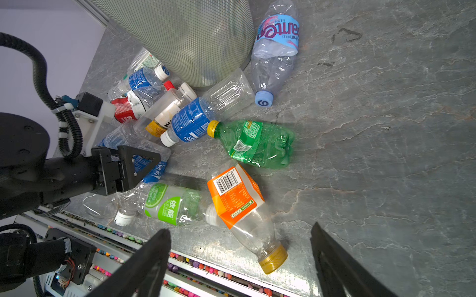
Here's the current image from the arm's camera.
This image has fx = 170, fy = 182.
In this image, how far are the gripper's fingertips from the green-tinted bottle at pixel column 257, row 143? Use centimeters. Digits only.
19.1
Is the orange-labelled bottle at pixel column 237, row 195 less than 21 centimetres away from the gripper tips or not? Return a boolean.
True
